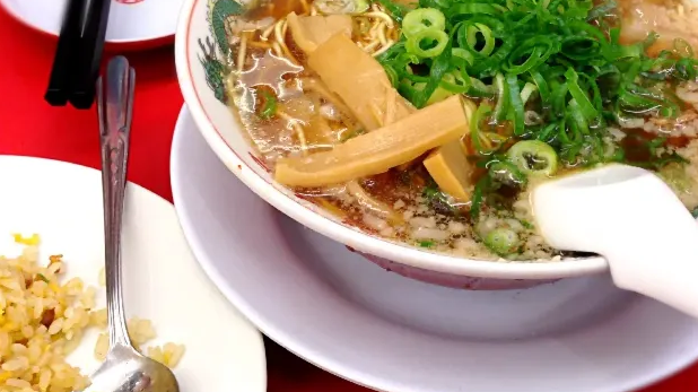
Report the depth value at the bamboo shoot slice @ [377, 147]. In inches, please. Use a full sentence.
=> The depth at the bamboo shoot slice @ [377, 147] is 15.4 inches.
Q: distance between the small white saucer @ [433, 316] and the bamboo shoot slice @ [377, 147]? In inches, please. Use a full sentence.
=> From the small white saucer @ [433, 316] to the bamboo shoot slice @ [377, 147] it is 2.4 inches.
Is the distance from the camera to the metal spoon @ [120, 358] smaller than the distance from the camera to the point at [664, 27]? Reply YES or NO.
=> YES
Distance of the small white saucer @ [433, 316] from the lens? In inches, please. Use a full sentence.
=> Looking through the camera, the small white saucer @ [433, 316] is about 16.2 inches away.
distance from the noodle soup @ [481, 76] to the point at [664, 27]? In inches, please. Use a full sentence.
=> Taking depth into account, the noodle soup @ [481, 76] and the point at [664, 27] are 3.3 inches apart.
what's the real distance the metal spoon @ [120, 358] to the point at [95, 304]
In inches, please. Use a full sentence.
=> The direct distance between the metal spoon @ [120, 358] and the point at [95, 304] works out to 1.1 inches.
